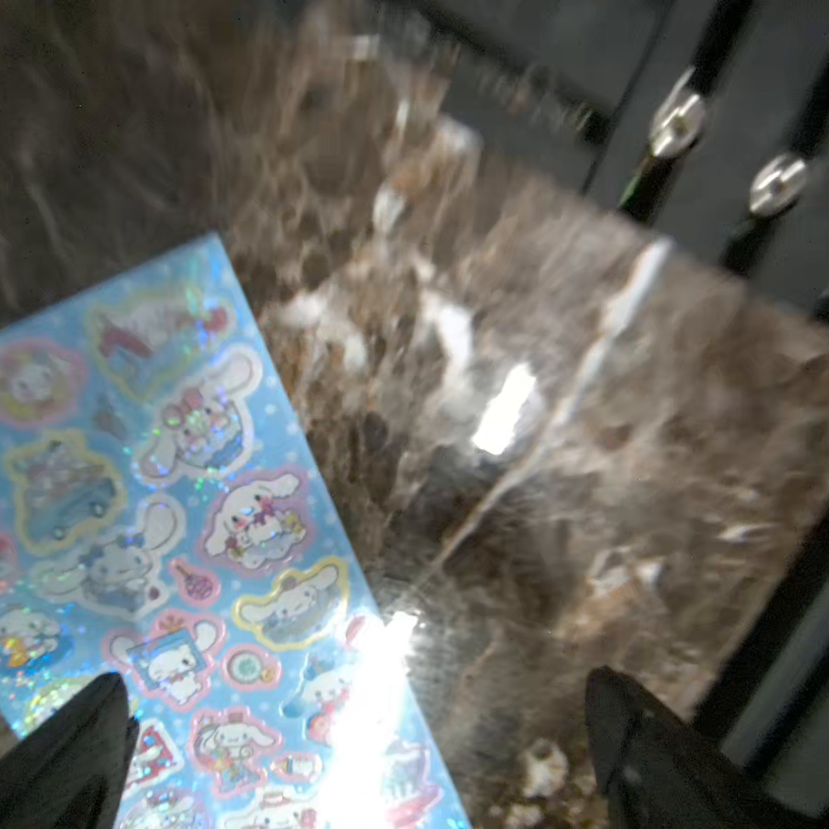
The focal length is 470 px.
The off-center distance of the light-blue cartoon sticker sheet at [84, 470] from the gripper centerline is 2.2 inches to the left.
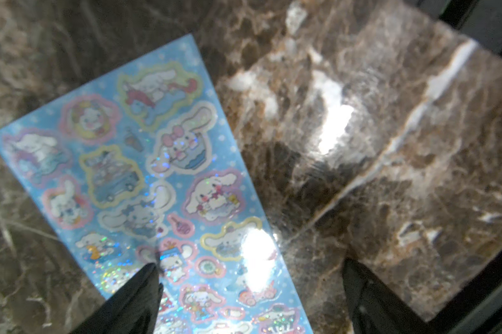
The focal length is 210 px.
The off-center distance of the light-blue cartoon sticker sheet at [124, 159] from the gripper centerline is 1.9 inches to the left.
